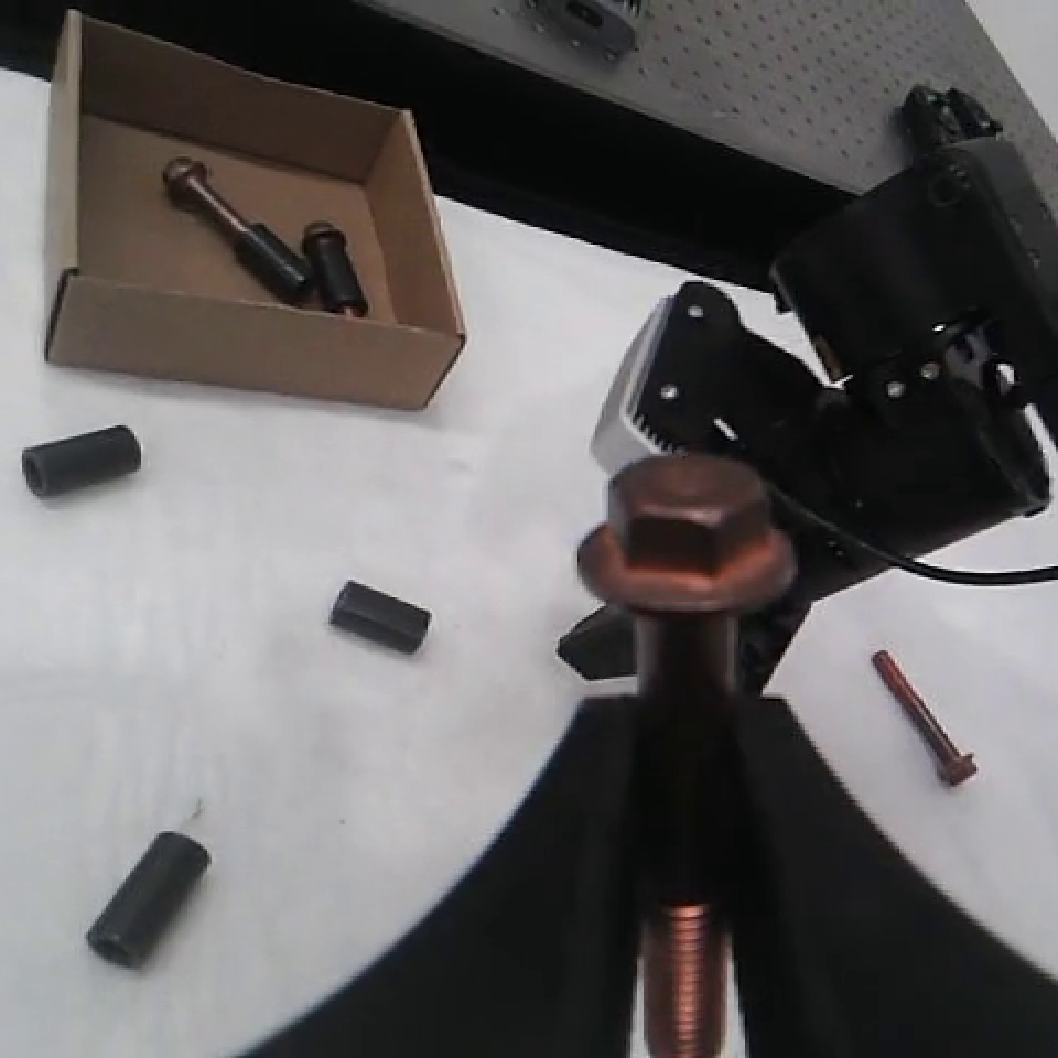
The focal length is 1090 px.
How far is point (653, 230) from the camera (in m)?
0.708
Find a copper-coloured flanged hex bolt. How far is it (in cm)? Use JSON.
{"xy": [258, 247], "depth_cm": 47.0}
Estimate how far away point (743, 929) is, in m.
0.101
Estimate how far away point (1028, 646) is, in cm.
63.1
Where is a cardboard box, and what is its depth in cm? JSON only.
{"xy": [155, 298], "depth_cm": 38.8}
